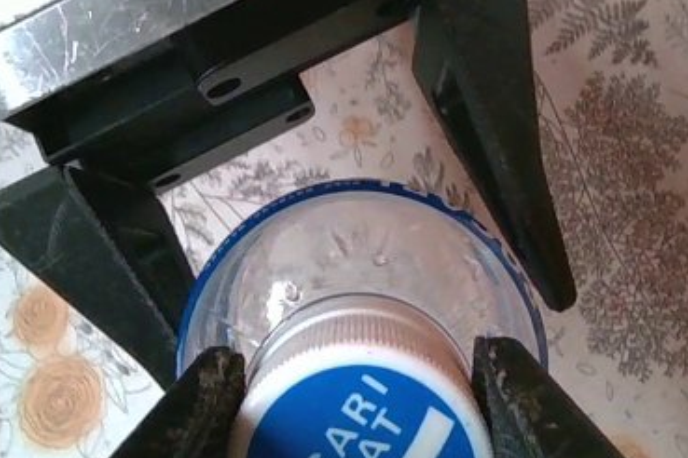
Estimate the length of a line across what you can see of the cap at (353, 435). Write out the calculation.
Real size ≈ 2.7 cm
Endpoints: (232, 435), (487, 435)
Size in the image = 487 - 232 = 255 px
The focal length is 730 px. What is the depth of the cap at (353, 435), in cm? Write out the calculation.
Distance from the camera = focal length · real size / size in the image = 730 · 2.7 / 255 = 7.7 cm
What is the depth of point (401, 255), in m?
0.106
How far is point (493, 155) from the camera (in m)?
0.148
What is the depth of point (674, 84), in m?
0.352
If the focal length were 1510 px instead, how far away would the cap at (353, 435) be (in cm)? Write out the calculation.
Distance from the camera = focal length · real size / size in the image = 1510 · 2.7 / 255 = 16.0 cm
